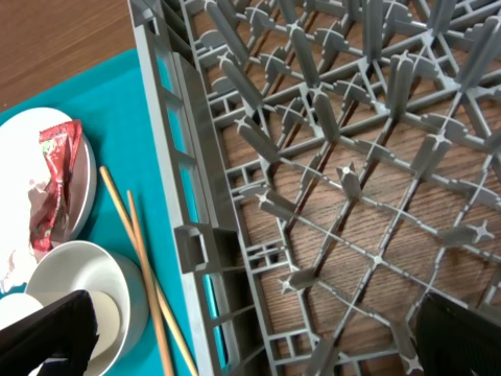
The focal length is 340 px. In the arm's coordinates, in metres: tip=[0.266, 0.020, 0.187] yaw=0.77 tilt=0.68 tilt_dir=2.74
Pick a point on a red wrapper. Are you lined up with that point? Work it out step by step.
Red wrapper: pixel (61, 137)
Spot straight below the gripper: (325, 273)
Gap right in the image ~ -0.260 m
Gap up in the image ~ 0.132 m
Image right, in the arm's axes = (cos(yaw), sin(yaw)) = (cos(0.77), sin(0.77)) = (0.718, 0.696)
Image up, in the arm's axes = (-sin(yaw), cos(yaw)) = (-0.696, 0.718)
Move = gap right * image right + gap up * image up = -0.260 * (0.718, 0.696) + 0.132 * (-0.696, 0.718) = (-0.279, -0.086) m
New position = tip + move = (0.266, 0.020) + (-0.279, -0.086) = (-0.013, -0.066) m
Distance to move = sqrt((-0.279)**2 + (-0.086)**2) = 0.292 m
Lined up (within 0.02 m)? 0.292 >= 0.02, so no
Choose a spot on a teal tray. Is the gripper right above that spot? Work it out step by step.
Teal tray: pixel (100, 97)
Spot straight below the gripper: (325, 273)
Gap right in the image ~ -0.247 m
Gap up in the image ~ 0.191 m
Image right, in the arm's axes = (cos(yaw), sin(yaw)) = (cos(0.77), sin(0.77)) = (0.718, 0.696)
Image up, in the arm's axes = (-sin(yaw), cos(yaw)) = (-0.696, 0.718)
Move = gap right * image right + gap up * image up = -0.247 * (0.718, 0.696) + 0.191 * (-0.696, 0.718) = (-0.310, -0.035) m
New position = tip + move = (0.266, 0.020) + (-0.310, -0.035) = (-0.044, -0.015) m
Distance to move = sqrt((-0.310)**2 + (-0.035)**2) = 0.312 m
Lined up (within 0.02 m)? 0.312 >= 0.02, so no
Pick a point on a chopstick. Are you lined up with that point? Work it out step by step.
Chopstick: pixel (167, 312)
Spot straight below the gripper: (325, 273)
Gap right in the image ~ -0.141 m
Gap up in the image ~ -0.036 m
Image right, in the arm's axes = (cos(yaw), sin(yaw)) = (cos(0.77), sin(0.77)) = (0.718, 0.696)
Image up, in the arm's axes = (-sin(yaw), cos(yaw)) = (-0.696, 0.718)
Move = gap right * image right + gap up * image up = -0.141 * (0.718, 0.696) + (-0.036) * (-0.696, 0.718) = (-0.076, -0.124) m
New position = tip + move = (0.266, 0.020) + (-0.076, -0.124) = (0.190, -0.104) m
Distance to move = sqrt((-0.076)**2 + (-0.124)**2) = 0.145 m
Lined up (within 0.02 m)? 0.145 >= 0.02, so no
